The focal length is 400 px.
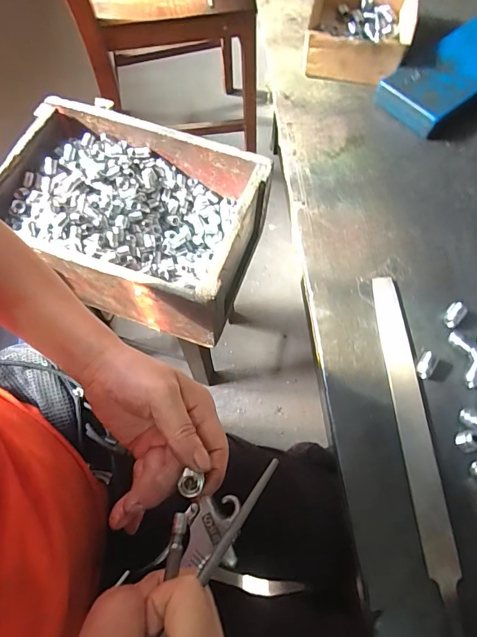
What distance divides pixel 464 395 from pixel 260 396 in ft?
2.057

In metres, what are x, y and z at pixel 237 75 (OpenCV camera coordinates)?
(-0.005, -0.804, 1.318)

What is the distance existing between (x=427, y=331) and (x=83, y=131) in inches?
21.79

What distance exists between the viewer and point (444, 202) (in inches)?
17.44

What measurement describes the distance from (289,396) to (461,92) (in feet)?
2.198

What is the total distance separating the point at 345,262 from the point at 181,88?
4.154ft

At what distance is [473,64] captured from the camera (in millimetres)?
490

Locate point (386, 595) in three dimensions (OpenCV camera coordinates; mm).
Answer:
(109, 205, 297)

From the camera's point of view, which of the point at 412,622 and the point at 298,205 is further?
the point at 298,205

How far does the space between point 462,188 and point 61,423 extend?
0.499m

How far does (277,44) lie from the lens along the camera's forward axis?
56.4 centimetres

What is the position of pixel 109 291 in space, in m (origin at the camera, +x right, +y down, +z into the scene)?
(-0.169, -0.035, 0.521)

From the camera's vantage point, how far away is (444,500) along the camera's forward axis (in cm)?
32.0

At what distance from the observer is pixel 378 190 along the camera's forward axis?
0.448 m

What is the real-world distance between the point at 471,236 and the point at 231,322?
0.672 metres

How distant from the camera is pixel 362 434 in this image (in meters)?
0.343

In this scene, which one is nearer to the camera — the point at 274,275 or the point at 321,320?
the point at 321,320

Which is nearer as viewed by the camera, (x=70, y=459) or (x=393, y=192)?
(x=70, y=459)

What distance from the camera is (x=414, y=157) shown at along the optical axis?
1.535ft

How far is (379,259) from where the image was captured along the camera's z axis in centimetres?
41.0

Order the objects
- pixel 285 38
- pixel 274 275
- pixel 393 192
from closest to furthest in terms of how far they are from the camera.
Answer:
1. pixel 393 192
2. pixel 285 38
3. pixel 274 275

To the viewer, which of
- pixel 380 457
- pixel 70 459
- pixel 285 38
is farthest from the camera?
pixel 285 38

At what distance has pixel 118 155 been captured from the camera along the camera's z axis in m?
0.595
